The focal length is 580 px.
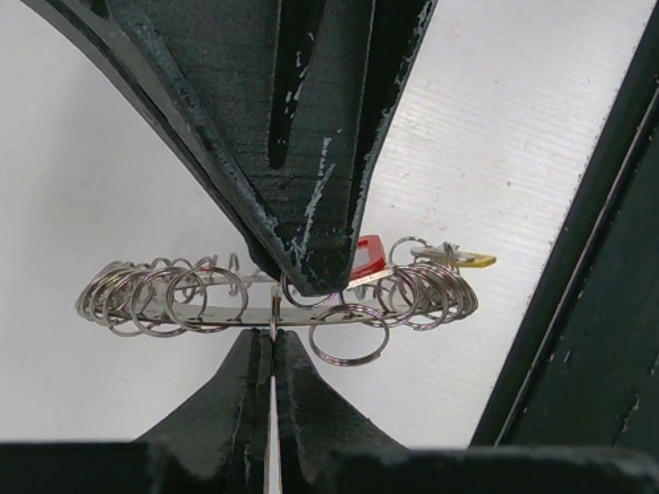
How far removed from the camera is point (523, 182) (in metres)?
0.377

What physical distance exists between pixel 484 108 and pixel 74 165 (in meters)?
0.272

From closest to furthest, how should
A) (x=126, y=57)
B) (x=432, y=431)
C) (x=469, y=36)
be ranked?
(x=126, y=57) → (x=469, y=36) → (x=432, y=431)

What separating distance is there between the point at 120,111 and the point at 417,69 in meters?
0.196

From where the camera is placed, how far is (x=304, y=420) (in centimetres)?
8.6

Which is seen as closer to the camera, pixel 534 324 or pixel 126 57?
pixel 126 57

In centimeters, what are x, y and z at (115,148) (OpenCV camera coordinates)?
(-14.5, -6.6, 37.9)

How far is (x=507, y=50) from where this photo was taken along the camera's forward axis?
36.9cm

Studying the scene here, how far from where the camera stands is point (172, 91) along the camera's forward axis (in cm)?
9.6

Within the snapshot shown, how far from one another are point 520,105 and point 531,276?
0.109m

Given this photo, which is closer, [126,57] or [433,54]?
[126,57]

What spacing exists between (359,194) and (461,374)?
0.292 m

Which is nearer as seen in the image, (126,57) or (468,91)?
(126,57)

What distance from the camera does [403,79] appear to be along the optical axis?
11.5cm

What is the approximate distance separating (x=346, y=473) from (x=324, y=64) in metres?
0.092

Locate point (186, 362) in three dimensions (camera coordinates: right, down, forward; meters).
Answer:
(-0.100, 0.081, 0.393)

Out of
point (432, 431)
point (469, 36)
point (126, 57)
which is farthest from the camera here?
point (432, 431)

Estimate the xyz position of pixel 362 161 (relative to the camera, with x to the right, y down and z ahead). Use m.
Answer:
(0.007, -0.018, 0.124)

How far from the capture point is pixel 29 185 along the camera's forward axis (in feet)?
1.256

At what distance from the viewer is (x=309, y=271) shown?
12.8 centimetres

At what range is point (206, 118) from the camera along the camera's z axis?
0.101 meters

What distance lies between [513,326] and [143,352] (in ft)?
0.828

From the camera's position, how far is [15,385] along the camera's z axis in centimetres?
39.7
